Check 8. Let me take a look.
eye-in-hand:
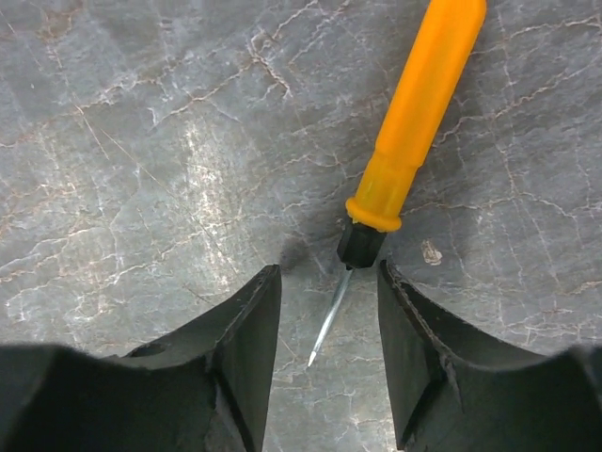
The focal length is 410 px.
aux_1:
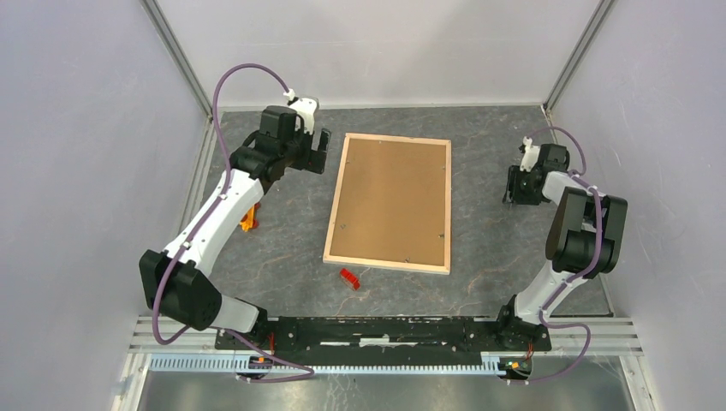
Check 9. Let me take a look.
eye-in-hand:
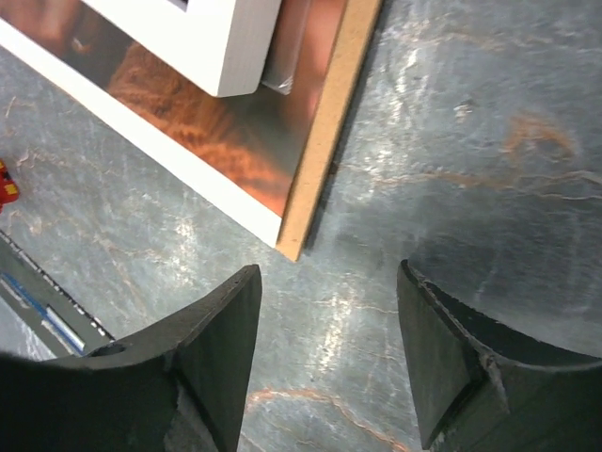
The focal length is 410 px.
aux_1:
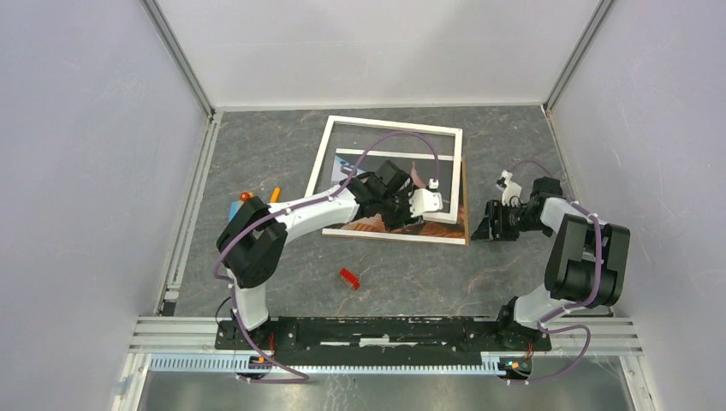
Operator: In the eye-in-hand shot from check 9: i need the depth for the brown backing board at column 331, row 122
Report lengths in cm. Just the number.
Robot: 14.4
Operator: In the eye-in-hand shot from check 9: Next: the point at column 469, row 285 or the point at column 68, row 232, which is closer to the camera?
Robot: point at column 469, row 285
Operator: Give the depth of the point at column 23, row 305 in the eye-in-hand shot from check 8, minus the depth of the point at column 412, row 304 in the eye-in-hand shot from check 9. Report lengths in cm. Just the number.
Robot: 7.0
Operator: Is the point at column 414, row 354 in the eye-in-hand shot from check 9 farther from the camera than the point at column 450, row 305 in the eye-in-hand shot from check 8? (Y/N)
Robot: N.
